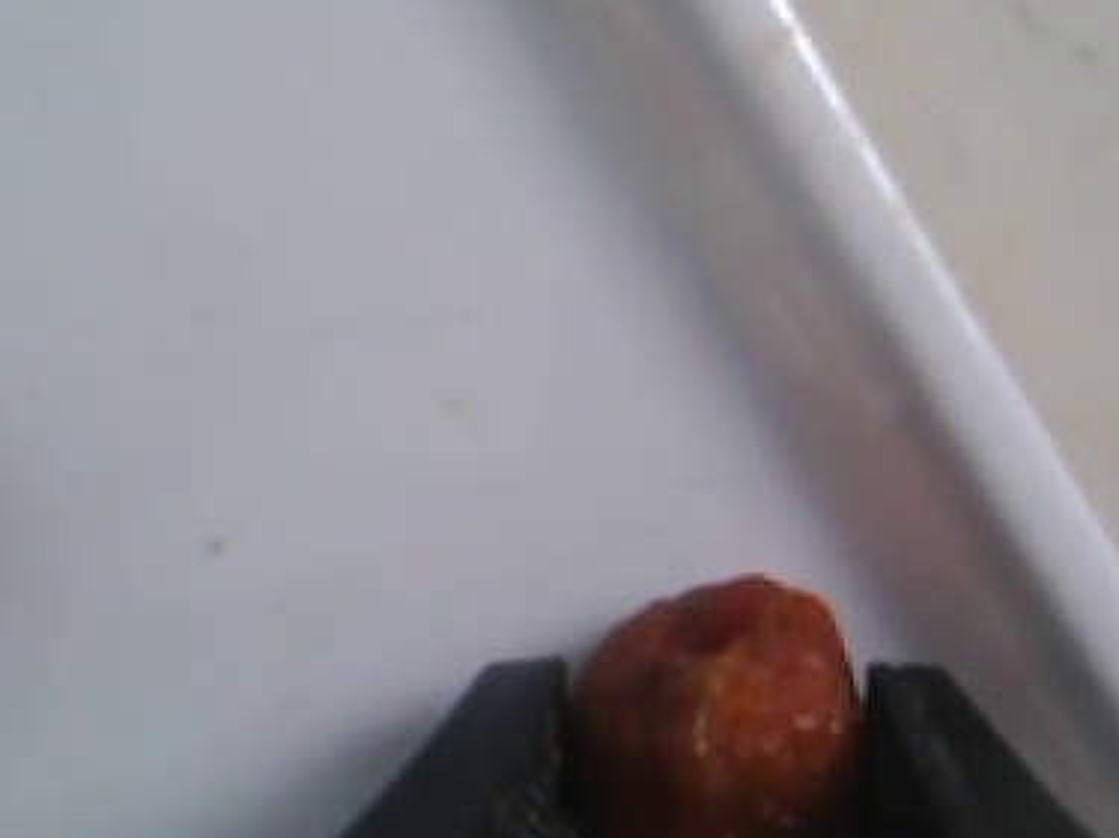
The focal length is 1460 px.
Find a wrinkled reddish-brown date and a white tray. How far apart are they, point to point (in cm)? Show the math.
Wrinkled reddish-brown date: pixel (711, 708), depth: about 10.4 cm
White tray: pixel (314, 162), depth: about 11.8 cm
Gap in the image plane: about 5.2 cm
Depth gap = 11.8 - 10.4 = 1.4 cm
Total distance = sqrt(gap in the image plane^2 + depth gap^2) = sqrt(5.2^2 + 1.4^2) = 5.4 cm
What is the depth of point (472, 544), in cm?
12.2
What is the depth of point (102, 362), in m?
0.120
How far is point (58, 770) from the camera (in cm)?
12.4
